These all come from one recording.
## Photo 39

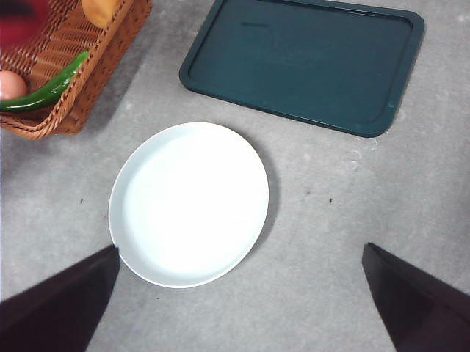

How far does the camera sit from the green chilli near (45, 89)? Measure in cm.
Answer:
41.6
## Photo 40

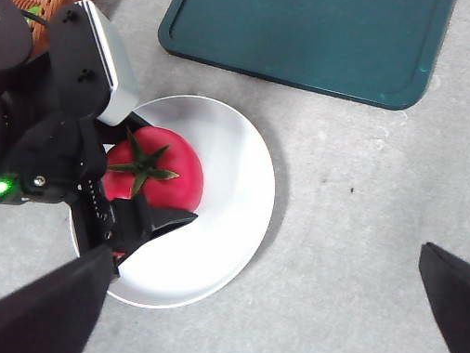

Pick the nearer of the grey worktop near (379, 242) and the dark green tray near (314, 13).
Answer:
grey worktop
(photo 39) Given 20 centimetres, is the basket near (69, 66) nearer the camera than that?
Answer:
no
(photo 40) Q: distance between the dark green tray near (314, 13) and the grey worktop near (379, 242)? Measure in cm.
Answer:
22.7
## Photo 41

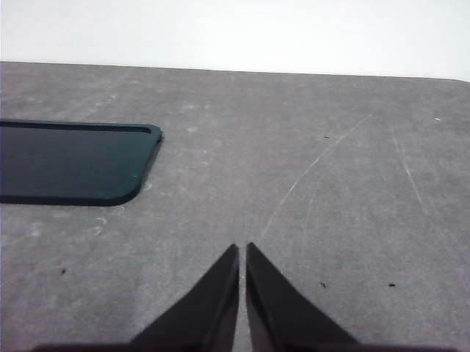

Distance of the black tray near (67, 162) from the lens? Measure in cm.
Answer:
37.4
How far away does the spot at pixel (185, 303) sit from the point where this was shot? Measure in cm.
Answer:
8.1
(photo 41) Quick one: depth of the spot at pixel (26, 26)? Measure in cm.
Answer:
64.1
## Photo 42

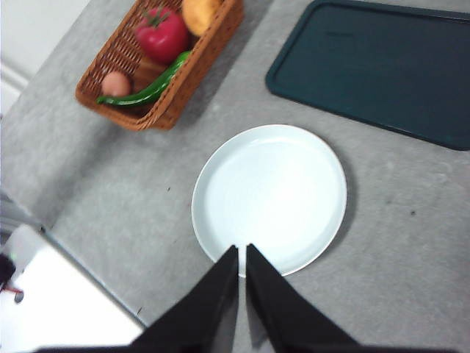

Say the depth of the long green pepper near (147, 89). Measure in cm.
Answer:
47.3
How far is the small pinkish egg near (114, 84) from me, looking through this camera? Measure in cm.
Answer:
53.1
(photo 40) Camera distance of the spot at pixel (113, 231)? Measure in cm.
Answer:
24.5
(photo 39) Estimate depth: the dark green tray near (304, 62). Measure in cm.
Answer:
40.5
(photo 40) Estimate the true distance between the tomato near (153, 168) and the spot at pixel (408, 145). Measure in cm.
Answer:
20.8
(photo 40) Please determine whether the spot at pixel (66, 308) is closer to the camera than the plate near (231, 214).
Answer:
yes
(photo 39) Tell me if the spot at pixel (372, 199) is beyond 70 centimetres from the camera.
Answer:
no
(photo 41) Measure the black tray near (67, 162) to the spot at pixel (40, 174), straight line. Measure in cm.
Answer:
3.0
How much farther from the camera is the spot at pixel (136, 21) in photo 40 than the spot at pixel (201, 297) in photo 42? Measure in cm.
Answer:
37.6
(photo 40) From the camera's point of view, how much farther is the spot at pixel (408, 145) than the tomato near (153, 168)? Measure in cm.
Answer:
4.8
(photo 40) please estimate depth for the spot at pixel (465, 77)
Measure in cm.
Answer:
34.3
